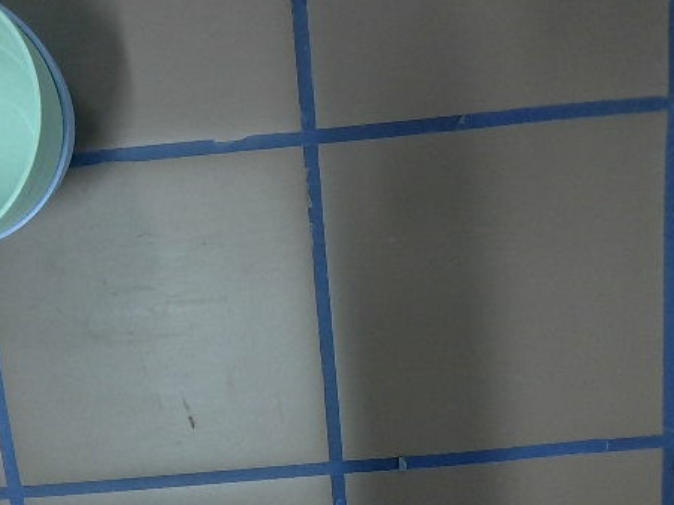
**Compute the depth of the spot at (516,239) in camera coordinates.**
Approx. 48.6 centimeters

**Has the spot at (665,85) got more than 100 centimeters of space between it and the camera? Write 1 for yes and 0 for no.**
0

**Is the spot at (99,156) less than 100 centimeters away from where the picture was taken? Write 1 for yes and 0 for no.**
1

**the depth at the spot at (650,187)?**
Approx. 48.5 centimeters

**Work out how far the spot at (278,265) is from the camera's viewpoint.**
Approx. 48.0 centimeters

**Please give distance of the spot at (508,465) from the spot at (650,187).**
Approx. 21.8 centimeters

**Quick one: depth of the spot at (48,396)?**
Approx. 48.5 centimeters

